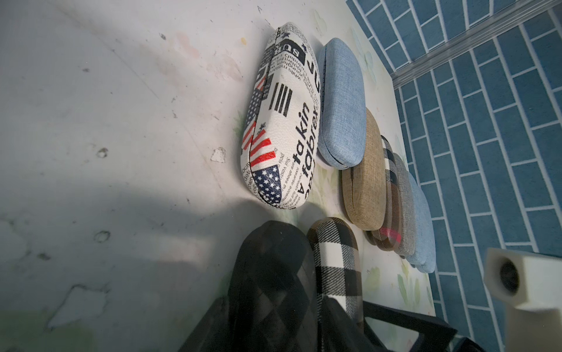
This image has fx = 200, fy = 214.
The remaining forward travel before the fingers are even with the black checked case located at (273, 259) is 14 mm.
